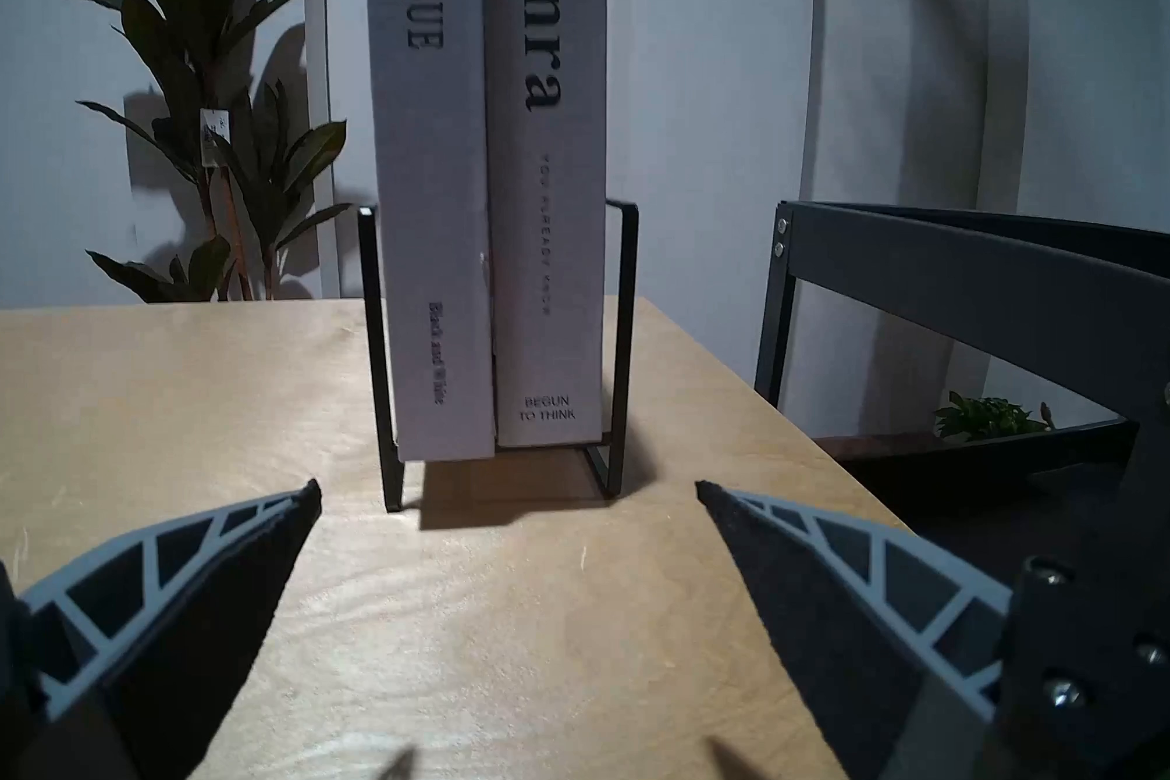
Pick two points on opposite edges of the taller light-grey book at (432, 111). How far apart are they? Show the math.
Real size ≈ 3.9 cm
Edge pixels: (374, 113), (483, 110)
Apparent size = √((483 - 374)² + (113 - 110)²) = 109 px
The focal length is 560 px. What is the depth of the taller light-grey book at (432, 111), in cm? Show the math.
Distance from the camera = focal length · real size / apparent size = 560 · 3.9 / 109 = 20.0 cm
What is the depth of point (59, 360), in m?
0.453
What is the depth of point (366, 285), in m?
0.230
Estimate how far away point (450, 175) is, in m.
0.204
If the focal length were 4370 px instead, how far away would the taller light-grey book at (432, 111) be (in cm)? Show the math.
Distance from the camera = focal length · real size / apparent size = 4370 · 3.9 / 109 = 156.4 cm
